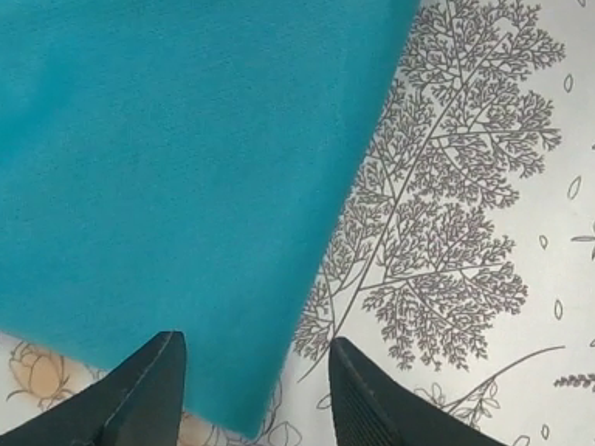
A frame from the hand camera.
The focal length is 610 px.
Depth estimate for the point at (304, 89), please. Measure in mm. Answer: 186 millimetres
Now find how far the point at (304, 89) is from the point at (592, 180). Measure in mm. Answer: 93 millimetres
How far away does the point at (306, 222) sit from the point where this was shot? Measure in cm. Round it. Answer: 18 centimetres
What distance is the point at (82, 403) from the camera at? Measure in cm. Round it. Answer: 9 centimetres
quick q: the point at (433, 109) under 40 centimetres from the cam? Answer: yep
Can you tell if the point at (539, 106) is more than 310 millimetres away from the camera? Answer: nope
